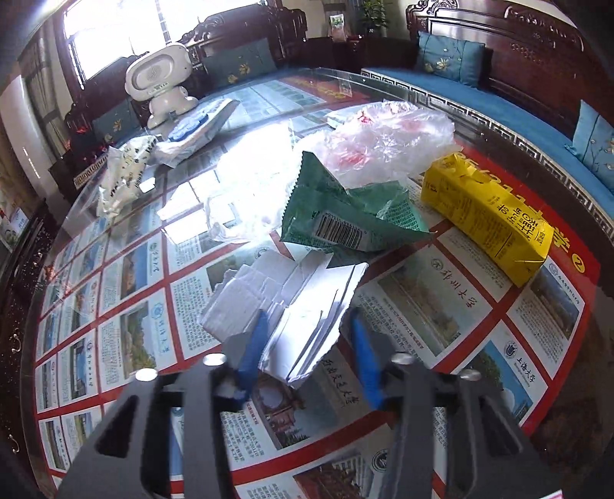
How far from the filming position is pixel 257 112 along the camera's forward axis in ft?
1.409

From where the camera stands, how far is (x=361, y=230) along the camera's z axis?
0.501 ft

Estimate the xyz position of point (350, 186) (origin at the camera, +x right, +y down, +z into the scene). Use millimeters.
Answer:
(30, -50, 163)

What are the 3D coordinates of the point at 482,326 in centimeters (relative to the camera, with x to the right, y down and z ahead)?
(11.5, 4.6, 12.0)

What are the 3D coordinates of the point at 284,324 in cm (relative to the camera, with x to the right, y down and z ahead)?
(-1.2, 3.6, 12.0)

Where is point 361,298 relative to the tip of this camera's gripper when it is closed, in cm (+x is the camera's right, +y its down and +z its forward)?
(3.4, -0.8, 1.8)

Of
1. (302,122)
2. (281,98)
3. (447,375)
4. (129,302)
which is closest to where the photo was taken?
(447,375)

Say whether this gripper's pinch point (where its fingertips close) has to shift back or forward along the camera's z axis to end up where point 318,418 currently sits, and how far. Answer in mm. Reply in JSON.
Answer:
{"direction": "back", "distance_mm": 24}

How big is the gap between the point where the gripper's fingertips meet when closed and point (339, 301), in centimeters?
2.6

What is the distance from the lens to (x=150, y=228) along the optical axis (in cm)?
23.3

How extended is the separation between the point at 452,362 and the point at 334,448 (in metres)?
0.084

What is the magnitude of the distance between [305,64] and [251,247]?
1654 mm

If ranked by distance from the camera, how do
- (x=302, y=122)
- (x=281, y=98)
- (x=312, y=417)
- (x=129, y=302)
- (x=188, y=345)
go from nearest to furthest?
(x=312, y=417) → (x=188, y=345) → (x=129, y=302) → (x=302, y=122) → (x=281, y=98)

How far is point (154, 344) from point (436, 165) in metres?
0.262

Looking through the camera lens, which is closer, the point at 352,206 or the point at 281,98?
the point at 352,206

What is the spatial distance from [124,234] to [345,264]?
277mm

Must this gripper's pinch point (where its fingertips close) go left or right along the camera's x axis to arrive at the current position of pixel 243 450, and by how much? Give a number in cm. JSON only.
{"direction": "left", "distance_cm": 3.7}

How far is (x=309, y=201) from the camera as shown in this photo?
0.155 m

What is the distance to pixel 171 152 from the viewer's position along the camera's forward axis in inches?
11.61

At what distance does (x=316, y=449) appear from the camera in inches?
3.75

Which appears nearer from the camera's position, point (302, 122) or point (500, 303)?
point (500, 303)

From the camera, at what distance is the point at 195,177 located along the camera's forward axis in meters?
0.283

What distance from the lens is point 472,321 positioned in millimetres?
124

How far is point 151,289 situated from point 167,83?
2.614 ft

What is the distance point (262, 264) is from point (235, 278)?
21 millimetres

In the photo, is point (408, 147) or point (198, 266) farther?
point (198, 266)

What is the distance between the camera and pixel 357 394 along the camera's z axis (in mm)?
112
